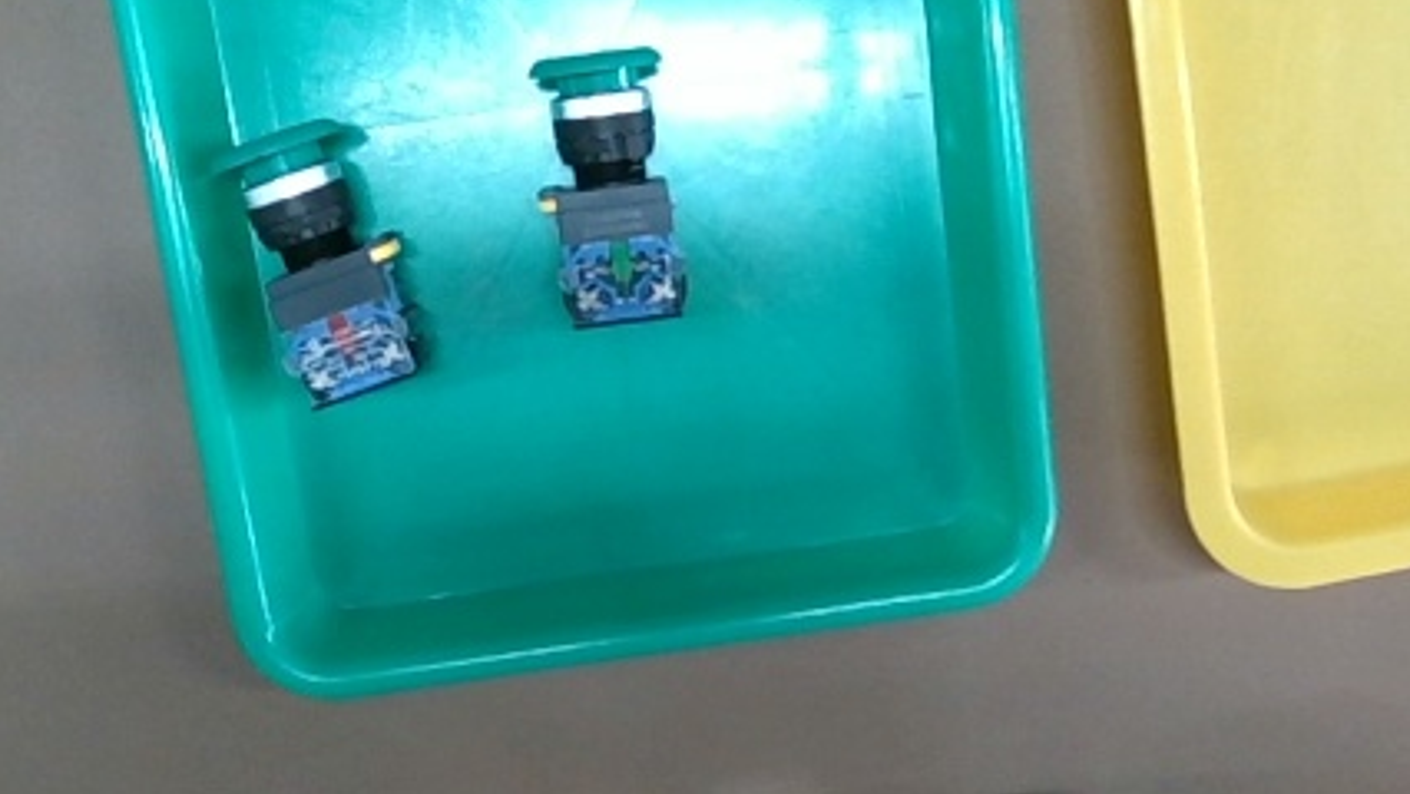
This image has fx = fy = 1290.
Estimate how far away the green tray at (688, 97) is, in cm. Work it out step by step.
Actual size ≈ 25.0 cm
Opposite edges: (143, 143), (1011, 71)
Size in the image = sqrt((1011 - 143)^2 + (143 - 71)^2) = 871 px
Depth = focal length * actual size / size in the image = 1290 * 25.0 / 871 = 37.0 cm
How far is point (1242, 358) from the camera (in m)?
0.412
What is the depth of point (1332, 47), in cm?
39.6
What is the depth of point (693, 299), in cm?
40.1
